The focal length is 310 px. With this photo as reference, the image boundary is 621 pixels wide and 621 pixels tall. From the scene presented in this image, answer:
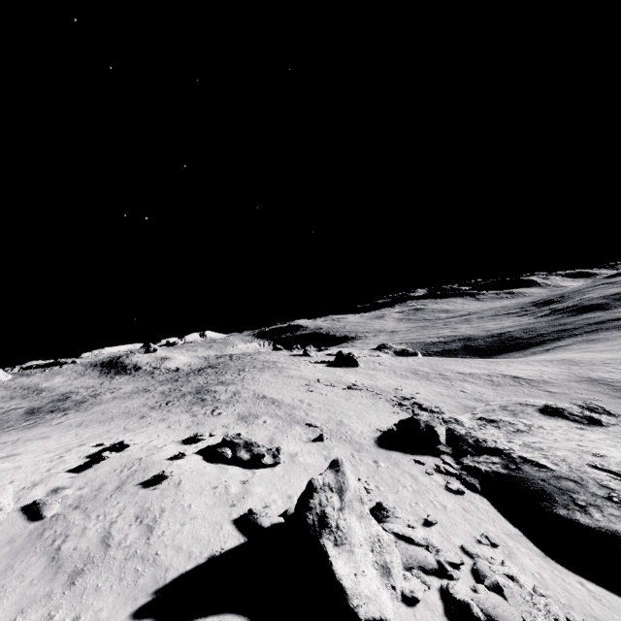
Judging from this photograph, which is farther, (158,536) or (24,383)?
(24,383)

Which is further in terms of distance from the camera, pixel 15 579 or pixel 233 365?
pixel 233 365

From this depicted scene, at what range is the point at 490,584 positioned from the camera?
953cm

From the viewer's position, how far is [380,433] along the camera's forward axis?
2297 centimetres

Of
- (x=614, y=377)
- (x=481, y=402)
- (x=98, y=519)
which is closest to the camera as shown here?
(x=98, y=519)

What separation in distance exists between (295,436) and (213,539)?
10.4 metres

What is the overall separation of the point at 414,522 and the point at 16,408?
52.5 metres

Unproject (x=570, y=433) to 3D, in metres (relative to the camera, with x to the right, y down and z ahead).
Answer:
(19.66, 9.30, 23.52)

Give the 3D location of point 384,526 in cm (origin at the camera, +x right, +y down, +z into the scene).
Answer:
(269, 782, 1124)

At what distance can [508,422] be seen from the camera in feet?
84.1

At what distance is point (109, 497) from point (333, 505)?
26.1 feet

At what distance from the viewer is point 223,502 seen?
37.1 ft

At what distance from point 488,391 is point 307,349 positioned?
3749cm

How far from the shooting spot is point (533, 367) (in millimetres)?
53094

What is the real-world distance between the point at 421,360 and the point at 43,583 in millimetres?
65345

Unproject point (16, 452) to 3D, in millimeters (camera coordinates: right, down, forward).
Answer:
(-15066, 7296, 15938)

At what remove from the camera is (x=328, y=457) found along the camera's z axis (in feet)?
55.9

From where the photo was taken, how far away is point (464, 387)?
41.0 m

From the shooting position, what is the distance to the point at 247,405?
27.3 metres

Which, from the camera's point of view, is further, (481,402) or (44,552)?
(481,402)

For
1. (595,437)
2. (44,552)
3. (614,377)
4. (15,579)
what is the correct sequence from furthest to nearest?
(614,377), (595,437), (44,552), (15,579)

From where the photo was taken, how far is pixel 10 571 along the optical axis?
786cm

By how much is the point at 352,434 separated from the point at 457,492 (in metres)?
7.45
